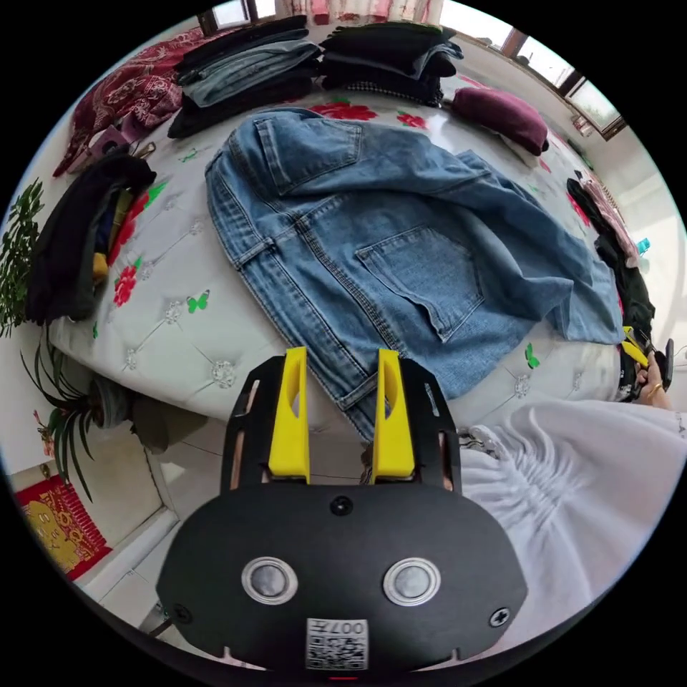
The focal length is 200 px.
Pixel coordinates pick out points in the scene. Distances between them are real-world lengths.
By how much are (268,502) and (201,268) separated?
272 millimetres

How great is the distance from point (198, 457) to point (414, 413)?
4.769 ft

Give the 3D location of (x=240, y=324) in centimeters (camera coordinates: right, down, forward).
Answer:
(-11.7, -2.6, 20.3)

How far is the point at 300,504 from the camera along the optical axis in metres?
0.04

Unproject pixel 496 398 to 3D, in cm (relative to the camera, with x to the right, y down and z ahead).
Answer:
(18.4, 6.2, 20.3)

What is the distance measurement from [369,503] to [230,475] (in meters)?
0.05

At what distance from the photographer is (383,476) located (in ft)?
0.20

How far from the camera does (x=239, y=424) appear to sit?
7.3 cm

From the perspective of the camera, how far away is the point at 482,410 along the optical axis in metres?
0.20

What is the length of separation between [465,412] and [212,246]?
14.61 inches

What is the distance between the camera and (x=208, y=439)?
37.84 inches

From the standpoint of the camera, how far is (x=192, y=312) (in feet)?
0.66

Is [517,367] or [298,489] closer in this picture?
[298,489]

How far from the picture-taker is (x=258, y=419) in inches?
2.99

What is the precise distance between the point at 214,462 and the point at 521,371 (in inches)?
56.63

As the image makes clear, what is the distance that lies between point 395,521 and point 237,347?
21.2 centimetres

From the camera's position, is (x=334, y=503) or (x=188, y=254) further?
(x=188, y=254)

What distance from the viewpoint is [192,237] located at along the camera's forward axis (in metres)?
0.21

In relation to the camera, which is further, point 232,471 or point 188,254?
point 188,254

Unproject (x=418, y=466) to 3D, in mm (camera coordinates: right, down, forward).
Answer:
(25, 42, 62)

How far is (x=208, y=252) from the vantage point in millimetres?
208
